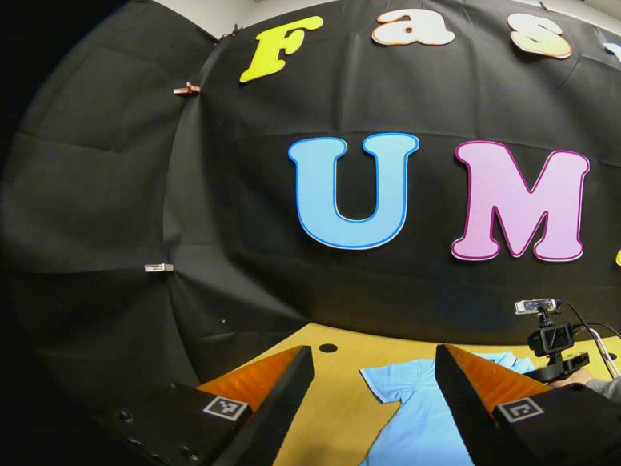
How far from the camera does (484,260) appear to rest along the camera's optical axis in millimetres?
496

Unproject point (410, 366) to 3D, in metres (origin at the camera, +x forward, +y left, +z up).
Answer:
(0.553, -0.238, -0.404)

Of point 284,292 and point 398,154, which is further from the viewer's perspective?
point 284,292

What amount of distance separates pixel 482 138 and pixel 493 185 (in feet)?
0.420

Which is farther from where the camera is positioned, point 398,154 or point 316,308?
point 316,308

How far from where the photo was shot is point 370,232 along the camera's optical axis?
2.002 feet

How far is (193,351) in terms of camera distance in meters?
0.762

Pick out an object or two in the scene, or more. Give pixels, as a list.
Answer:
- shirt (418,436)

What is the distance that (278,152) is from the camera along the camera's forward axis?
0.662m

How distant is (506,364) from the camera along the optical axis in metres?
0.437

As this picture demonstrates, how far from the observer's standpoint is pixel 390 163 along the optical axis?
0.550m

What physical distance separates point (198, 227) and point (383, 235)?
57.7cm

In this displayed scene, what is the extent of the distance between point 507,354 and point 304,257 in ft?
2.182

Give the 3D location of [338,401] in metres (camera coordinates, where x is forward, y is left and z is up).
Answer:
(0.436, -0.032, -0.406)

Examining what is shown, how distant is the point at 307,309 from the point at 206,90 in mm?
945

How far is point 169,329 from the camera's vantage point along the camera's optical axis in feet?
2.342

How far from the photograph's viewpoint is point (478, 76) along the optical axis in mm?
408
